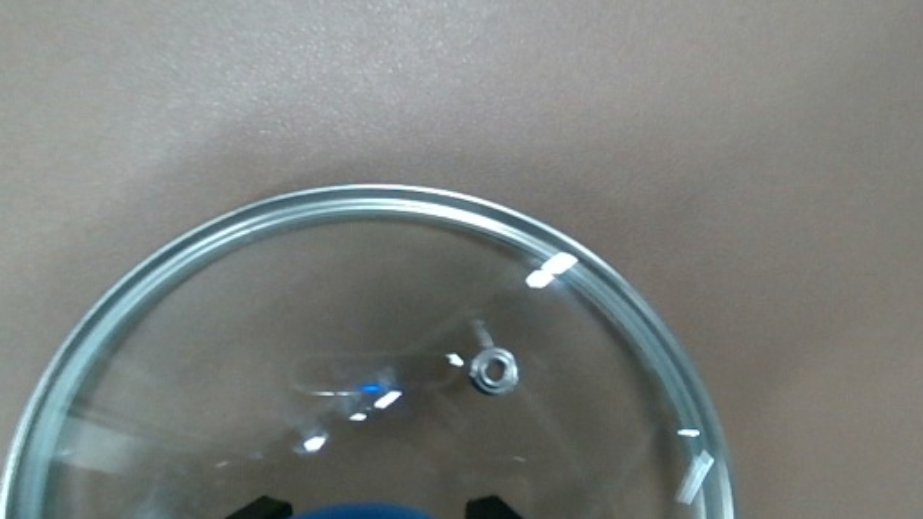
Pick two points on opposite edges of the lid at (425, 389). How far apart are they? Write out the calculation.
True size ≈ 16.2 cm
Edge pixels: (39, 388), (702, 391)
Size in the image = √((702 − 39)² + (391 − 388)²) = 663 px
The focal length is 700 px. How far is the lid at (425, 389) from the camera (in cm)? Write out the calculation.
Distance from the camera = focal length × true size / size in the image = 700 × 16.2 / 663 = 17.1 cm
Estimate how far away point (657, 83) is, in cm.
17.0
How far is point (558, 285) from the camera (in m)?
0.171
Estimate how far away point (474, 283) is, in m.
0.170
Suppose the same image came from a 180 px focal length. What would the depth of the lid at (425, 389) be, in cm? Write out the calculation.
Distance from the camera = focal length × true size / size in the image = 180 × 16.2 / 663 = 4.4 cm
